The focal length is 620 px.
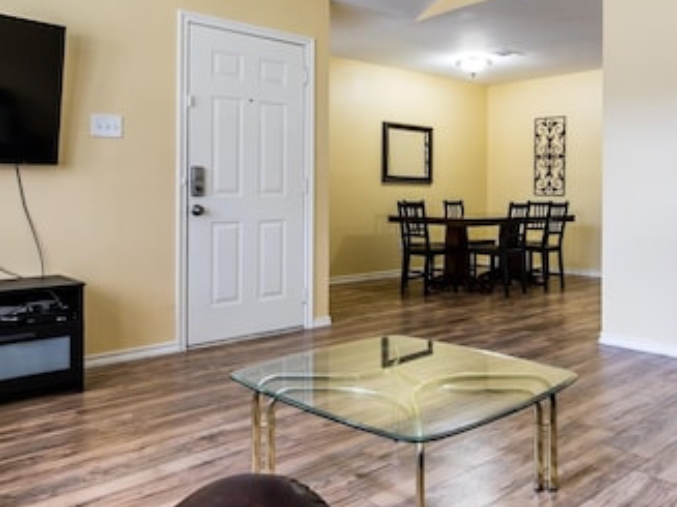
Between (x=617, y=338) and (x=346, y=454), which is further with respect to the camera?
(x=617, y=338)

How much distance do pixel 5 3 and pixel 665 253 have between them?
4.05 meters

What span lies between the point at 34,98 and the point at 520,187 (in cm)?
639

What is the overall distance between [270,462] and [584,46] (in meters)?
5.34

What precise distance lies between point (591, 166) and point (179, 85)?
535 cm

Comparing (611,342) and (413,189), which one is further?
(413,189)

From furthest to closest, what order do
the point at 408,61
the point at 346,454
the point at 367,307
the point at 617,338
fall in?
the point at 408,61 > the point at 367,307 > the point at 617,338 > the point at 346,454

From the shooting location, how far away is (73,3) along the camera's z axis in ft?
11.5

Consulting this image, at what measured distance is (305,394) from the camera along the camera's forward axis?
2039 millimetres

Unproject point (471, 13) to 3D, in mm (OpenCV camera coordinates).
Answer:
(1099, -1988, 4955)

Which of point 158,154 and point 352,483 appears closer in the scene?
point 352,483

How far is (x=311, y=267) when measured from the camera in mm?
4752

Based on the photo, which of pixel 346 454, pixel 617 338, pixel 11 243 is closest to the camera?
pixel 346 454

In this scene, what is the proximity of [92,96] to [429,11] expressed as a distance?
286cm

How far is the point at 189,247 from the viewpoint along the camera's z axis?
13.5ft

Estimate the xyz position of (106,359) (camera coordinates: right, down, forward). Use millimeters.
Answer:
(-1354, 606, 3796)

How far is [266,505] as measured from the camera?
0.66 meters

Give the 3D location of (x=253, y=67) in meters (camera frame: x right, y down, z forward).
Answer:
(-0.59, -1.31, 4.29)

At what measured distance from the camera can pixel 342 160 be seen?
701 cm

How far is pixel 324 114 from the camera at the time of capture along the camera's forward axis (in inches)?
186

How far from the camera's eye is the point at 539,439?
2115mm

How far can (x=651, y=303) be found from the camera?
12.7ft

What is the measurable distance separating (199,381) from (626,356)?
2.51 meters
